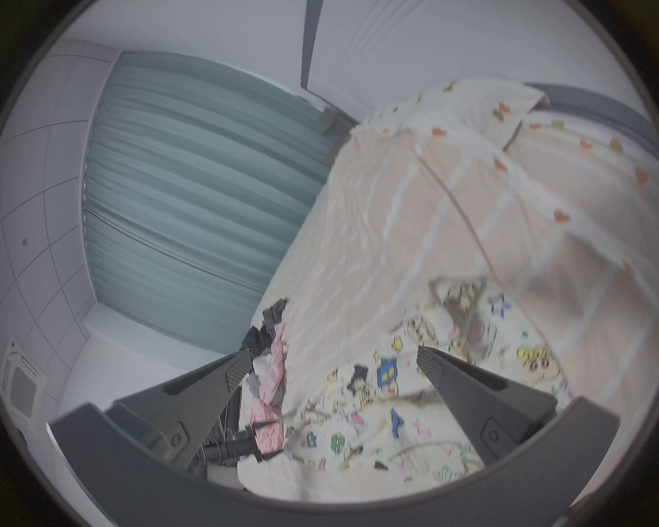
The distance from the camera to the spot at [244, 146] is 111.7 cm.
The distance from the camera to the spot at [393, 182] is 27.5 cm.
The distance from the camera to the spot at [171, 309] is 171.3 cm.
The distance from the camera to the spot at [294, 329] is 63.5 cm.
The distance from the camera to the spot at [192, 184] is 114.6 cm.
